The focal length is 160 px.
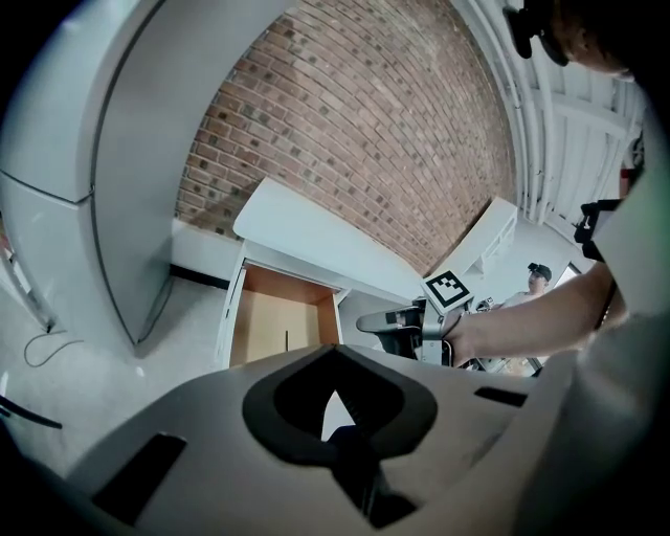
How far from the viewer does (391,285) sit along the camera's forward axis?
50.9 cm

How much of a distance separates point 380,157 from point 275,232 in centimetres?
80.7

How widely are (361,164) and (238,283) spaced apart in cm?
82.0

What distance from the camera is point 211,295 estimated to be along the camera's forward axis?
32.23 inches

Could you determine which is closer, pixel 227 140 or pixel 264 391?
pixel 264 391

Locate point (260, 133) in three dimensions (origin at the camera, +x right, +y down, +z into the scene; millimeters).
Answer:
(-319, -592, 533)

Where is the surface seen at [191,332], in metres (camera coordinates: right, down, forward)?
(-0.721, 0.326, 0.612)

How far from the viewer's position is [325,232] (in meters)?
0.501

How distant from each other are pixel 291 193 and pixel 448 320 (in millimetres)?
744

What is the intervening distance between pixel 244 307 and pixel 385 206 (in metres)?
0.969

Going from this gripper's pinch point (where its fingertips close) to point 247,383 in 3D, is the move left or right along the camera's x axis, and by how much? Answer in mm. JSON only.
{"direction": "left", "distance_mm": 46}

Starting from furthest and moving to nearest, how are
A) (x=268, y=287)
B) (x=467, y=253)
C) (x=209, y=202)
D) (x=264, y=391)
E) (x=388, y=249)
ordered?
1. (x=467, y=253)
2. (x=388, y=249)
3. (x=209, y=202)
4. (x=268, y=287)
5. (x=264, y=391)

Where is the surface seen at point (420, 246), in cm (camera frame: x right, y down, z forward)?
(79.1, -19.9, 132.7)

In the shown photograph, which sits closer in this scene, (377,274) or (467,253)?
(377,274)

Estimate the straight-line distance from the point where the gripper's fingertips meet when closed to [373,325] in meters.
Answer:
0.158

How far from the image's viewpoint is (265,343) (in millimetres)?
384

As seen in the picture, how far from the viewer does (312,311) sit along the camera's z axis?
21.38 inches

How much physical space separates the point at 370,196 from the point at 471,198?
113.6 centimetres

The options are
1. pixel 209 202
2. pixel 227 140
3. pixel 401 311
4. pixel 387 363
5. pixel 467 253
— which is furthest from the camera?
pixel 467 253

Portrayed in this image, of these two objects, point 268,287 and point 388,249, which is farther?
point 388,249

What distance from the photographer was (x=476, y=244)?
125.8 cm

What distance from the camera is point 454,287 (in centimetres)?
20.5

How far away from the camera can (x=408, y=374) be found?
0.064 m

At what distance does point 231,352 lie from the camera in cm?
32.0

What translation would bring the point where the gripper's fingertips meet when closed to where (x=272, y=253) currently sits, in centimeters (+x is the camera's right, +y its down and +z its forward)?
(-13.9, -8.5, 22.2)

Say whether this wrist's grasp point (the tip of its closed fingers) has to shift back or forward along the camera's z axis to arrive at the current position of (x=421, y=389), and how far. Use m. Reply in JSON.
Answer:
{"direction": "back", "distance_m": 0.059}

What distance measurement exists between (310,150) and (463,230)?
168.9 centimetres
